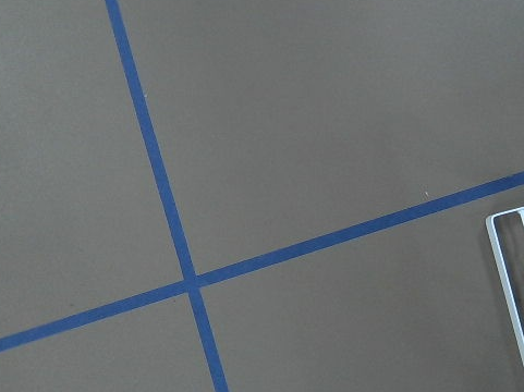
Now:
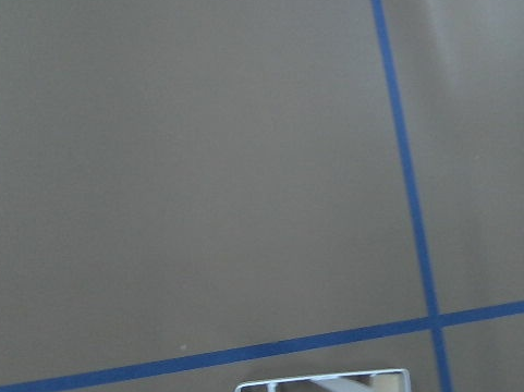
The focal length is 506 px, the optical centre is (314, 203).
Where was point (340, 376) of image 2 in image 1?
out of view
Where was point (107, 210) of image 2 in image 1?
[326, 83]
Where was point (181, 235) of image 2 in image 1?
[399, 93]
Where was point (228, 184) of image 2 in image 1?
[432, 36]
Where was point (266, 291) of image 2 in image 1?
[492, 130]
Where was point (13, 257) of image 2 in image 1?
[257, 140]
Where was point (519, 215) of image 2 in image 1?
out of view
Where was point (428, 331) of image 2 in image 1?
out of view
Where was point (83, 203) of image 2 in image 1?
[303, 80]
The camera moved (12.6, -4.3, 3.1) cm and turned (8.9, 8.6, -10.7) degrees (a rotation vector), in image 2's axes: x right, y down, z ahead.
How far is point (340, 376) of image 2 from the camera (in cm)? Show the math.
Match in image 1: out of view, so can't triangulate
Estimated depth ≈ 40.2 cm
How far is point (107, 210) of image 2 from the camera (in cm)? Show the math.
Match in image 1: (326, 83)
Lens distortion: small
With the camera's turn undone = (326, 83) rotated by (-8.9, -8.6, 10.7) degrees = (265, 160)
Parallax in x = 265 - 107 = 158 px
Pixels from centre = 265 - 314 = -49 px
Depth = (focal length · move right - pixels from centre · move ahead) / parallax = (506 · 12.6 - (-49) · 3.1) / 158 = (6375.6 - (-151.9)) / 158 = 6527.5 / 158 = 41.3 cm
